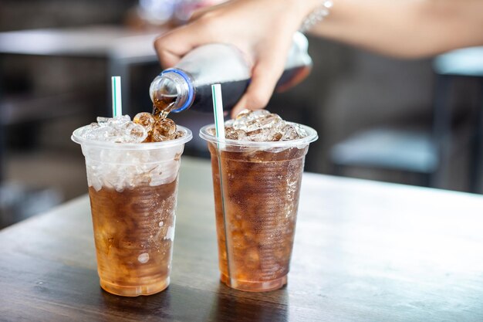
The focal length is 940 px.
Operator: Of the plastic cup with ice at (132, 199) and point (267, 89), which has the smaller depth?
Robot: The plastic cup with ice at (132, 199).
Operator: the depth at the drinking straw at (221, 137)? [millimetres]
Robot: About 807 millimetres.
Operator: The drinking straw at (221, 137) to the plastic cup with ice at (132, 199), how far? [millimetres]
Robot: About 93 millimetres.
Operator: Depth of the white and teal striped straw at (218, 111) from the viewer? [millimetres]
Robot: About 804 millimetres.
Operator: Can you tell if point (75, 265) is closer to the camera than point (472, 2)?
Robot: Yes.
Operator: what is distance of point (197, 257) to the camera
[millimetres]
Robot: About 906 millimetres.
